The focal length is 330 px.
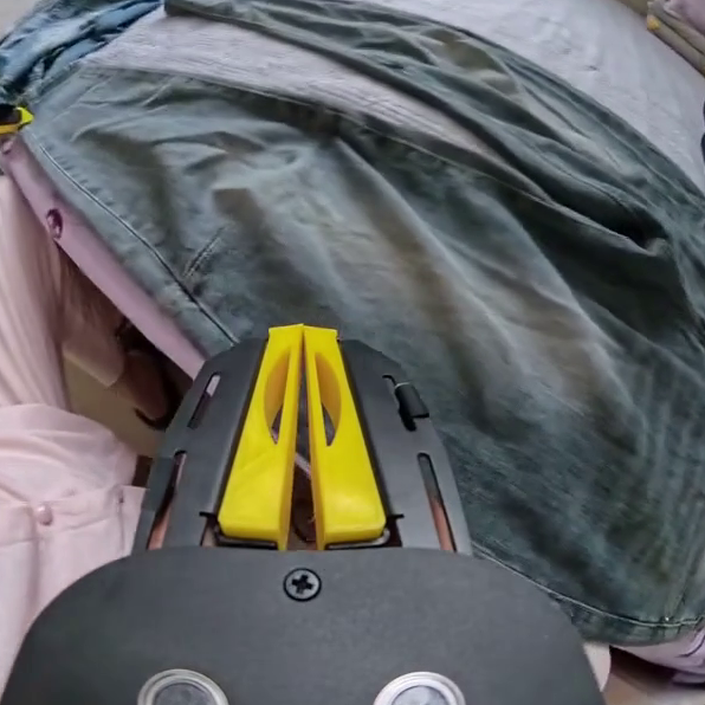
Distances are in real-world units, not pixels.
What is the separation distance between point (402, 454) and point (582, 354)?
0.571ft

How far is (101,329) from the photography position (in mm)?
447

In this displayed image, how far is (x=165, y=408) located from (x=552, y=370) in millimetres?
663

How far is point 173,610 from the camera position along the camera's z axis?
0.126ft

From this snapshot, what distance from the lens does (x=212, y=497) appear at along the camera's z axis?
61 mm

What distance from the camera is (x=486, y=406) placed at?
7.17 inches

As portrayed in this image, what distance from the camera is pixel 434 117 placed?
0.781 ft

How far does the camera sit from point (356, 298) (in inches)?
7.61

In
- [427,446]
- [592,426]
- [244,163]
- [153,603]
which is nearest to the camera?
[153,603]

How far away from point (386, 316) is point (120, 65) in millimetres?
490

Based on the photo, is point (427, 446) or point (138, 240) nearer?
point (427, 446)

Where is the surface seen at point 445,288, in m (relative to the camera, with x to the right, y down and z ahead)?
(0.057, -0.038, 0.195)

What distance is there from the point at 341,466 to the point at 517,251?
197 mm

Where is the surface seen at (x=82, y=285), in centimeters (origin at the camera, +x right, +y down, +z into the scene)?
(-42.1, -9.9, 40.1)

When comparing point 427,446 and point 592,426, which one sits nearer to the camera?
point 427,446

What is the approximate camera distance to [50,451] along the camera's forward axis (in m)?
0.205

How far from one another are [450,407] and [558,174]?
199 millimetres

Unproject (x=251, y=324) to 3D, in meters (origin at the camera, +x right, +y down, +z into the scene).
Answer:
(-0.060, -0.016, 0.189)

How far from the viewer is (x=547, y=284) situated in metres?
0.196

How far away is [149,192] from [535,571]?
379 mm

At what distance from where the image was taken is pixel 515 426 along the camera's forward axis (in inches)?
7.07

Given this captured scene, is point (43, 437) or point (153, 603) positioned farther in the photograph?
point (43, 437)

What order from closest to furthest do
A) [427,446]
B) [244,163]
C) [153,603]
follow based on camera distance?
[153,603]
[427,446]
[244,163]
